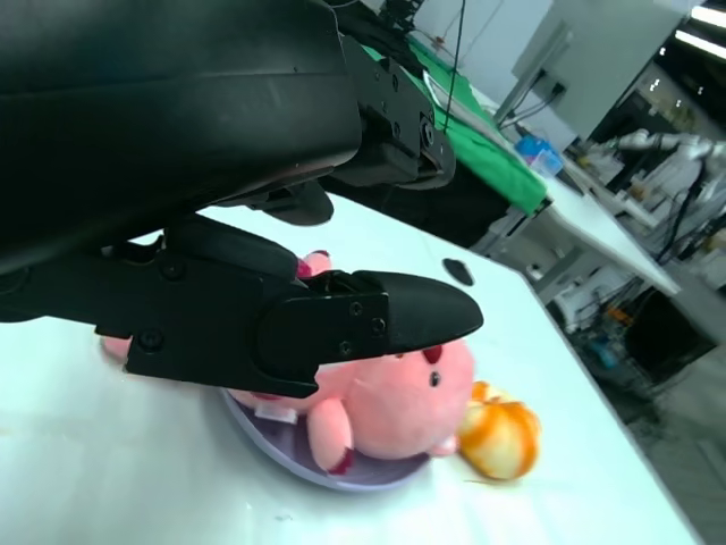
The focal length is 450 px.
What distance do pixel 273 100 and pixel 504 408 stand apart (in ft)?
1.333

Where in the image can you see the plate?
(344,480)

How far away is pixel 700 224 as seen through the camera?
2295 millimetres

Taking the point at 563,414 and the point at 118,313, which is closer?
the point at 118,313

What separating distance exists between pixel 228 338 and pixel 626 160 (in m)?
3.109

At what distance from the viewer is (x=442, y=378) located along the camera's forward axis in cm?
30.0

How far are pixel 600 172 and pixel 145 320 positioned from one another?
3.210 m

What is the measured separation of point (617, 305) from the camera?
2686mm

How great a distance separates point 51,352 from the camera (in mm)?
271

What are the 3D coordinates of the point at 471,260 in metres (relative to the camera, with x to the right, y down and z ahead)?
(0.175, -0.021, 0.772)

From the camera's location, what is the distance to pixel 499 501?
1.299 feet

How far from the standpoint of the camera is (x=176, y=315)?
0.288ft

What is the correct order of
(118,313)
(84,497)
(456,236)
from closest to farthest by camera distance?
(118,313) < (84,497) < (456,236)

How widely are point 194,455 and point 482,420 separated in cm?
24.6

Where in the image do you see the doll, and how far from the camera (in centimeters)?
(385,392), 28.4 centimeters

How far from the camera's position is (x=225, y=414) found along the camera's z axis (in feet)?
1.006

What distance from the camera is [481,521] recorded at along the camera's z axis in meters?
0.369

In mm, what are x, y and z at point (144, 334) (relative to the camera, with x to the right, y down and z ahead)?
(-43, 12, 85)
